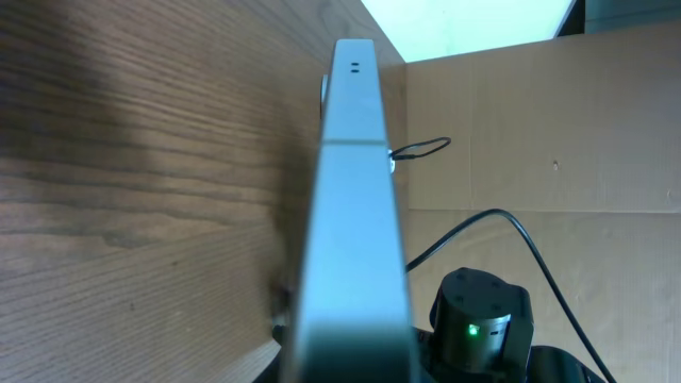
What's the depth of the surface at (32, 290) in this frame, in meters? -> About 0.166 meters.
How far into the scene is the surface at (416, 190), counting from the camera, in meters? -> It's 0.983 meters away.
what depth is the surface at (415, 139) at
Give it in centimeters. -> Its depth is about 97.4 centimeters.
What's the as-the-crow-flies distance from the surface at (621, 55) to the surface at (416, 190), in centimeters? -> It comes to 55.2 centimeters.
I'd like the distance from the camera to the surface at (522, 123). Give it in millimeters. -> Somewhere near 849 millimeters.
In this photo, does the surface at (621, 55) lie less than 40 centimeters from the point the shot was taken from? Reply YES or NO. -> NO.
